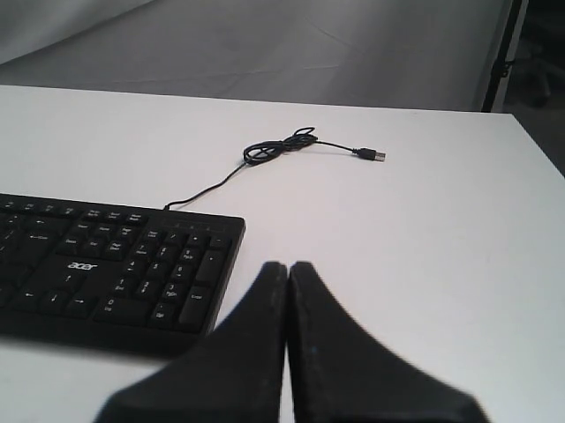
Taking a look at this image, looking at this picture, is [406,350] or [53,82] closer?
[406,350]

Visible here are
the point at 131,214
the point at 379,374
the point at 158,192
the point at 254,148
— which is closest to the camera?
the point at 379,374

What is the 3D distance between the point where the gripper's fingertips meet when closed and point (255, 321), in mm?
38

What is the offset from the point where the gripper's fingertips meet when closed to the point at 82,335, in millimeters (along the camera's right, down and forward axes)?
(-134, 60, 172)

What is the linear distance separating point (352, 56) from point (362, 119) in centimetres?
47.8

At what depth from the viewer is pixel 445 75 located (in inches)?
41.62

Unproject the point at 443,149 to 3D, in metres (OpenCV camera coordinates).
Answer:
(0.211, -0.059, 0.570)

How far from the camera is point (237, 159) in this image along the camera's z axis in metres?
0.529

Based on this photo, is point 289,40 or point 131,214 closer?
point 131,214

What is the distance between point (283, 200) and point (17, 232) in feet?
0.794

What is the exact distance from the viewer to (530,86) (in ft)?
8.772

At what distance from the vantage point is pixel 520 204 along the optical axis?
0.465m

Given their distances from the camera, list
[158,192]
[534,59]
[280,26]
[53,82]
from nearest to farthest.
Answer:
[158,192] < [280,26] < [53,82] < [534,59]

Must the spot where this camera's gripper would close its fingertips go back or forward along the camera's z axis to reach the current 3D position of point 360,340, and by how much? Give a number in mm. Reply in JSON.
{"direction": "back", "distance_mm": 45}

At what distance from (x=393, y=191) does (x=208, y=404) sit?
44.7 centimetres

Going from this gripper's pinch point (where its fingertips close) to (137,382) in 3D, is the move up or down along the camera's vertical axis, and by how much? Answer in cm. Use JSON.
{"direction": "down", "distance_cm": 8.5}

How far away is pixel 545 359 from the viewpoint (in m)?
0.303

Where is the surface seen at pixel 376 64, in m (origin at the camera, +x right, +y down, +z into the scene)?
(0.231, -0.318, 1.067)

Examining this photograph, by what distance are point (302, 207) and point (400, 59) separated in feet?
2.436

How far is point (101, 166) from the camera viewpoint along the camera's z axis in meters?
0.505

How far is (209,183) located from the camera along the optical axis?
481mm

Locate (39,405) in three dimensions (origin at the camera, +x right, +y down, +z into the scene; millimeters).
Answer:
(-146, 128, 265)

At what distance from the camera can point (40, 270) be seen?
332 millimetres

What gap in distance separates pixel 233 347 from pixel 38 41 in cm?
129.6

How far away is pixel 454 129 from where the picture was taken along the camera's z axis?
62.2 cm

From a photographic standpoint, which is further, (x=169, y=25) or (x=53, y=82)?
(x=53, y=82)

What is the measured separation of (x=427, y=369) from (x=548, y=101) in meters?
2.835
